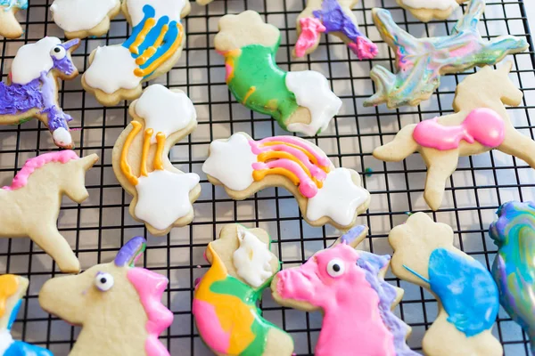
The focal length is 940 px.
Let me know the depth of the white icing at (x=313, y=101).
Answer:
52.3cm
Do you know how wide the white icing star at (x=164, y=198) is?
Answer:
3.8cm
In the real world, how long is the decorated cookie at (x=288, y=173)?
Answer:
9.1cm
Can you measure the white icing at (x=313, y=101) to the decorated cookie at (x=288, y=173)?
Answer:
4.5cm
How long is the white icing at (x=313, y=101) please?
Answer:
3.4cm
